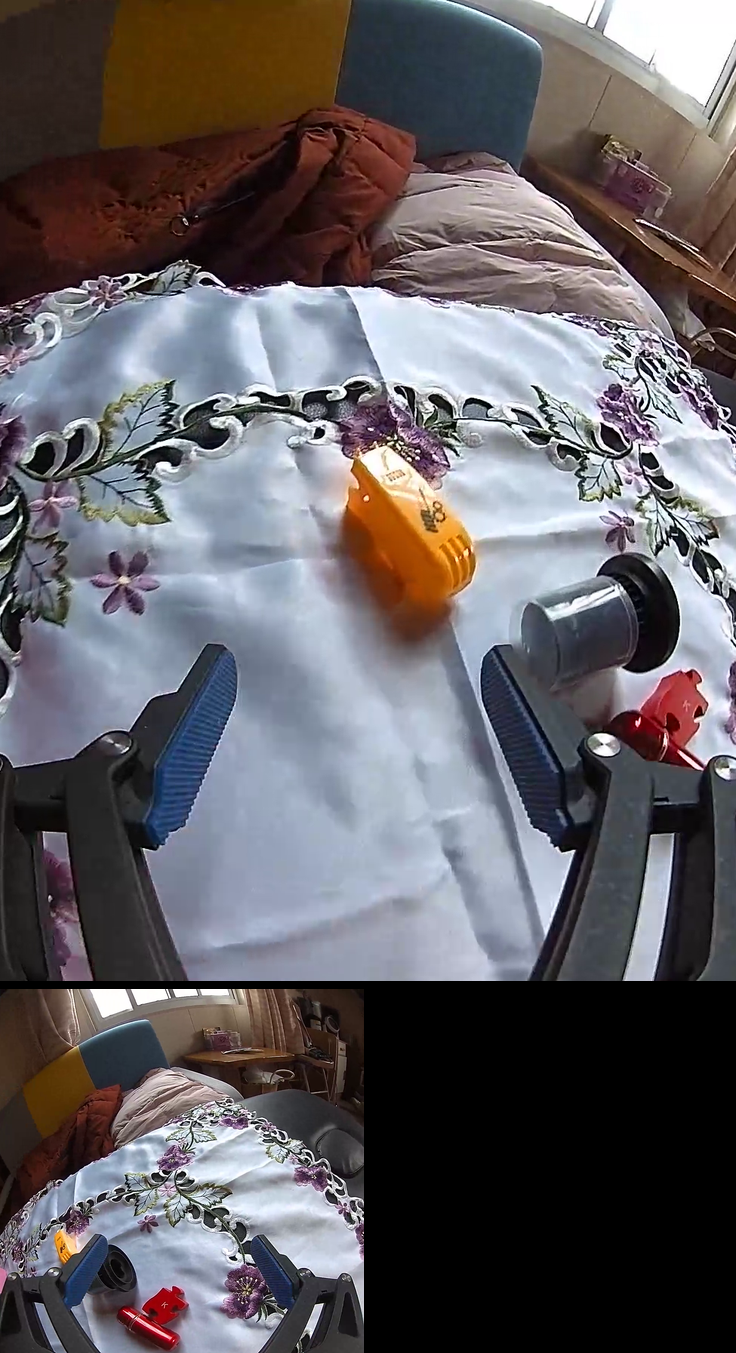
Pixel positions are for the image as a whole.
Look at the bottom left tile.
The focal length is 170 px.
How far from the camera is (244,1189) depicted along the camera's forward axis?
225 millimetres

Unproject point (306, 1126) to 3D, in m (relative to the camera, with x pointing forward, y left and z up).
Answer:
(0.285, -0.260, 0.100)

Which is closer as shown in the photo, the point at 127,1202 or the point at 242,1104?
the point at 127,1202

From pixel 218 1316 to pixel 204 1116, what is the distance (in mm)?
368

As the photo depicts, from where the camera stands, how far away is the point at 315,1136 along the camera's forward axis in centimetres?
26.1

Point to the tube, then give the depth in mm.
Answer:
[149, 1328], 113 mm

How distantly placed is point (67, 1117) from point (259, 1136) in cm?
83.3

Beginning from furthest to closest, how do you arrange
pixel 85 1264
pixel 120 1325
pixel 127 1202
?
1. pixel 127 1202
2. pixel 120 1325
3. pixel 85 1264

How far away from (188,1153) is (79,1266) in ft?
0.827

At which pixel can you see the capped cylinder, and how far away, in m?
[117,1271], 0.158 m

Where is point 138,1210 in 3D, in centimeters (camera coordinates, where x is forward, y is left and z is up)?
(24.7, 6.6, -5.9)

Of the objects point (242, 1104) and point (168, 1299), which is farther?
point (242, 1104)

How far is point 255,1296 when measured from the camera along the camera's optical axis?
12.8 cm

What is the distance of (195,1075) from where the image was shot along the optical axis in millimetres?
631

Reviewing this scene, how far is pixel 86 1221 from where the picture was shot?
25.2 cm

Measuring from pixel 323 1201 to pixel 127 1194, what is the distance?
0.300m

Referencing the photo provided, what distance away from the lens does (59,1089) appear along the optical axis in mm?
615

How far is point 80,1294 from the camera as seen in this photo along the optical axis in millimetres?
59

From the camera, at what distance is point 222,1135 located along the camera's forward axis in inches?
12.47
